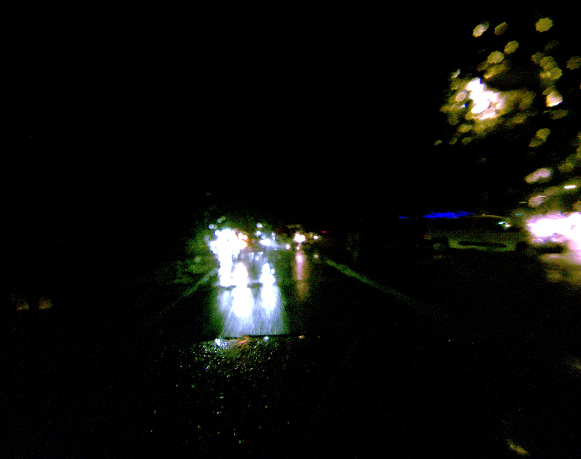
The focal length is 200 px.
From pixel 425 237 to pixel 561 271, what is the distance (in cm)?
470

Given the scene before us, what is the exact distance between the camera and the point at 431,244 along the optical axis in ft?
34.9

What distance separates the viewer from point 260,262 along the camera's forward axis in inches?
459

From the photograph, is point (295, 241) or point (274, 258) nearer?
point (274, 258)

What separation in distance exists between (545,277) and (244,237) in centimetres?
1181

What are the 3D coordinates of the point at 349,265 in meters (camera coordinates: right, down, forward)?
(2.28, 1.35, 8.10)

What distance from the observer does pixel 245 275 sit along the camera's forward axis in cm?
775

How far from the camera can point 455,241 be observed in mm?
9805

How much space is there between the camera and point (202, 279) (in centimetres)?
688

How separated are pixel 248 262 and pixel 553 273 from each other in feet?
38.2

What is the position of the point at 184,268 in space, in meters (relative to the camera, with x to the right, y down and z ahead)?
(-4.71, 1.59, 8.98)

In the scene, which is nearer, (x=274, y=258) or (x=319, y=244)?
(x=274, y=258)

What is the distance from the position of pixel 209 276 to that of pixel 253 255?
435cm

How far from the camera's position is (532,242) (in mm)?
8435

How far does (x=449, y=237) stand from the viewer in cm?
1002

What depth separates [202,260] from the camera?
11.2 metres

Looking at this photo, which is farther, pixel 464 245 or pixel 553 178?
pixel 553 178

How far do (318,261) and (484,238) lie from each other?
7365 mm

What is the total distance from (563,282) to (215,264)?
37.8 ft

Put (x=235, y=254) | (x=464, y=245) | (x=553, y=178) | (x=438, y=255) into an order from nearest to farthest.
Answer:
(x=464, y=245), (x=438, y=255), (x=235, y=254), (x=553, y=178)

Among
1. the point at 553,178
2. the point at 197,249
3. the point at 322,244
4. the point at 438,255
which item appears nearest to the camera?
the point at 438,255

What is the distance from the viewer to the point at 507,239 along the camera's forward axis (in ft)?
27.7

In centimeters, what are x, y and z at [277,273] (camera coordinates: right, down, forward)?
(-52, 159, 776)
